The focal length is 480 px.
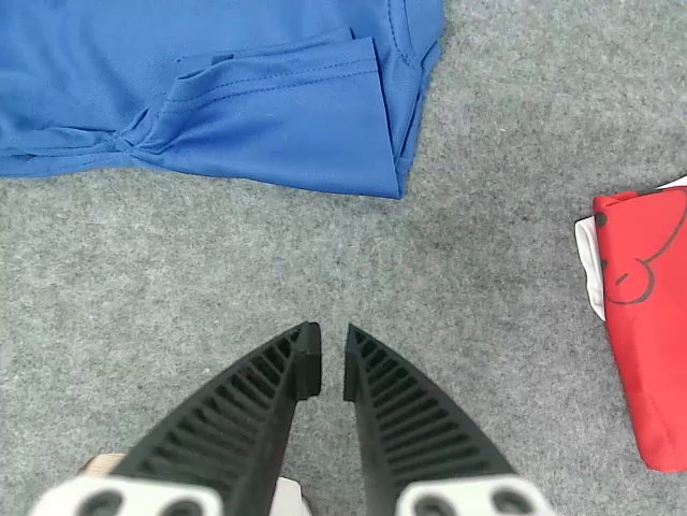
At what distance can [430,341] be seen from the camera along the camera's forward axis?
266mm

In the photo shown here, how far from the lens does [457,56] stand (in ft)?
0.902

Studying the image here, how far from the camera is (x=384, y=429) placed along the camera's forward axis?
9.4 cm

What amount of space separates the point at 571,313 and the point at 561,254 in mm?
34

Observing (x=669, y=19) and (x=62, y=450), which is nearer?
(x=62, y=450)

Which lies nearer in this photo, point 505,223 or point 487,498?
point 487,498

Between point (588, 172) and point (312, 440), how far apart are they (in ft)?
0.710

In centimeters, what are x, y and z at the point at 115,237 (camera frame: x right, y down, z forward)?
(-12.2, -1.1, 24.8)

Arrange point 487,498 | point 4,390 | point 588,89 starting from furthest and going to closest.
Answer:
point 588,89 → point 4,390 → point 487,498

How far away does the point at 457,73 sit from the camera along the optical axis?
0.898ft

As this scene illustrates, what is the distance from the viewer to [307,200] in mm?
261

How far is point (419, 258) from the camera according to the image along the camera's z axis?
0.879 ft

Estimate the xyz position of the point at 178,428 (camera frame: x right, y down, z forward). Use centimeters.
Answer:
(-3.2, 3.1, 8.8)

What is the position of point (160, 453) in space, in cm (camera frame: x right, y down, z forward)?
(-3.3, 3.3, 8.4)

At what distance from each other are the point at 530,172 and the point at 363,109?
0.107m

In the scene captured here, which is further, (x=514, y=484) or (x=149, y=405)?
(x=149, y=405)

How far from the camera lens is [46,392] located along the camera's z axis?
241 mm

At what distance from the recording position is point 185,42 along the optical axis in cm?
25.4

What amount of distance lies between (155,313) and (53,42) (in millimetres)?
146

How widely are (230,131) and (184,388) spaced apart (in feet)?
0.434

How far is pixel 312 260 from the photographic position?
0.260 m

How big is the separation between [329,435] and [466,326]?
0.096 m

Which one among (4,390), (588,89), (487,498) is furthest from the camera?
(588,89)
